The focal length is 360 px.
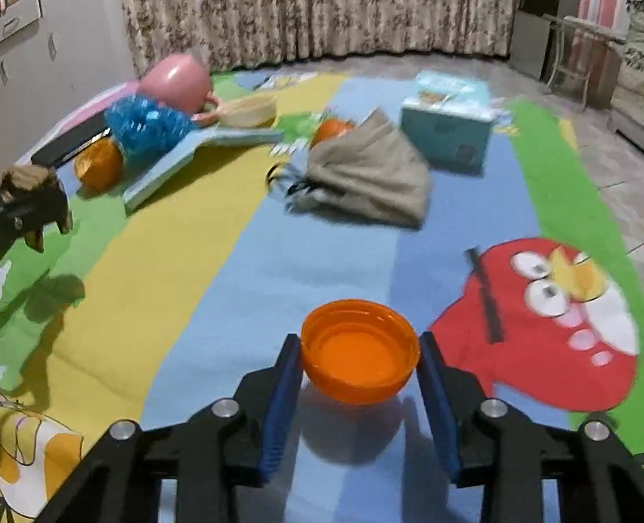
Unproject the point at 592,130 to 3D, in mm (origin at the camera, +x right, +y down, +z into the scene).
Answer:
(1472, -723, 1439)

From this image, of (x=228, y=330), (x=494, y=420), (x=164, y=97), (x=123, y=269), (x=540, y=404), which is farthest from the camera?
(x=164, y=97)

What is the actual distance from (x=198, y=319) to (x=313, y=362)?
0.09m

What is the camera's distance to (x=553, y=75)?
1.80 meters

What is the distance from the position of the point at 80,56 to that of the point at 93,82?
161 mm

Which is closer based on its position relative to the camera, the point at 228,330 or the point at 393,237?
the point at 228,330

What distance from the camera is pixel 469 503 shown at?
0.10 meters

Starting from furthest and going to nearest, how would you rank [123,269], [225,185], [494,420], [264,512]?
[225,185]
[123,269]
[264,512]
[494,420]

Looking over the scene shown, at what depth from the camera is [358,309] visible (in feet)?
0.42

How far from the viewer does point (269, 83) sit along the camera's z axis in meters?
0.41

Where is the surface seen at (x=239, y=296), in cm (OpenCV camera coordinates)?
(-4.4, 1.8, 18.6)

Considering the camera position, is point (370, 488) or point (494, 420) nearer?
point (494, 420)

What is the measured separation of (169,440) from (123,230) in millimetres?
204

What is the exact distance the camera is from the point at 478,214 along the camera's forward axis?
22.0cm

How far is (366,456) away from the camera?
12.1cm

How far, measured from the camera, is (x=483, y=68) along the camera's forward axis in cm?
214.1

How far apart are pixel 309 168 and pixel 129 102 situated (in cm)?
17.5

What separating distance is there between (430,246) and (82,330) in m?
0.21

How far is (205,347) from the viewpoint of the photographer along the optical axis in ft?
0.53

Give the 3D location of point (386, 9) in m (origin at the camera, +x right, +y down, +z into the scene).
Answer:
(0.409, -1.754, 1.993)

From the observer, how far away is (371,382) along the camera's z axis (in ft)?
0.35

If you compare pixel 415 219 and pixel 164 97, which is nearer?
pixel 415 219

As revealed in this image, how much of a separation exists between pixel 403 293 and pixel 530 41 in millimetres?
2836
